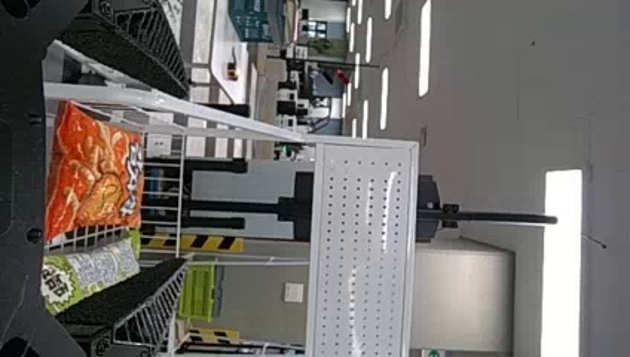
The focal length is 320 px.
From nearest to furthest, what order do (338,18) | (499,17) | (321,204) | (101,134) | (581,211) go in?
(101,134)
(321,204)
(581,211)
(499,17)
(338,18)

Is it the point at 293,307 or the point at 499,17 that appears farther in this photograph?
the point at 499,17

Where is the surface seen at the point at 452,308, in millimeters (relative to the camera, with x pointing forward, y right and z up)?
(2219, 952, -912)

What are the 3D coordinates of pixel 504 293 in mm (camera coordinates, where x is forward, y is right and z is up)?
(2220, 1317, -811)

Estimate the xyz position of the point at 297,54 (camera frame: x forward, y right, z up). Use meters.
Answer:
(7.312, -0.393, 2.796)

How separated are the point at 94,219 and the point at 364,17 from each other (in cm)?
734.8

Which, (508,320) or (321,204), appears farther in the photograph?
(508,320)

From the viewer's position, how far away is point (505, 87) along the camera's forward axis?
8.180 feet

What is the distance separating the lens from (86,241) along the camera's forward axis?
48.4cm

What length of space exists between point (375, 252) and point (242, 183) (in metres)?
1.724

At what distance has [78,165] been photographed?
0.392 meters

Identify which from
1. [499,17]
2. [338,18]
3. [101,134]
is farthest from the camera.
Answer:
[338,18]

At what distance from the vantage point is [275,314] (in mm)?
2211

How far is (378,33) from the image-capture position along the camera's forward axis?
6395 mm

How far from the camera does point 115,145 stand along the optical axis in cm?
46.2

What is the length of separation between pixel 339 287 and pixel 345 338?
9.5cm

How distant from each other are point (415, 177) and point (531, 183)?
6.469 feet

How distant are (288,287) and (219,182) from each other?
868mm

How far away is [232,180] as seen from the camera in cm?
220.5

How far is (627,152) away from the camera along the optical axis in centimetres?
148.2

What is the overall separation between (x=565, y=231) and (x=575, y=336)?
53.9 centimetres

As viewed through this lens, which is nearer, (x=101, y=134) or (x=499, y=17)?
(x=101, y=134)

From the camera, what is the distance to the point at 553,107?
1.975m
